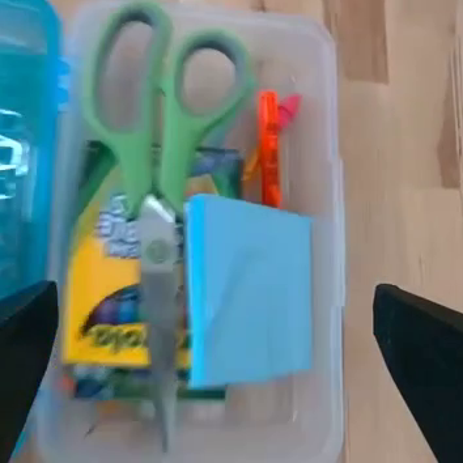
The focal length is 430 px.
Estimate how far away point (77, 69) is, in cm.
19.3
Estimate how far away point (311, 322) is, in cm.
20.2
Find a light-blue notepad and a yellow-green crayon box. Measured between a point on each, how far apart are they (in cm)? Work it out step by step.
Light-blue notepad: pixel (249, 240), depth ≈ 18.4 cm
Yellow-green crayon box: pixel (102, 321), depth ≈ 17.5 cm
Gap across the image ≈ 7.0 cm
Depth gap = 18.4 − 17.5 = 0.9 cm
Total distance = √(gap across the image² + depth gap²) = √(7.0² + 0.9²) = 7.1 cm
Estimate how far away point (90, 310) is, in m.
0.17
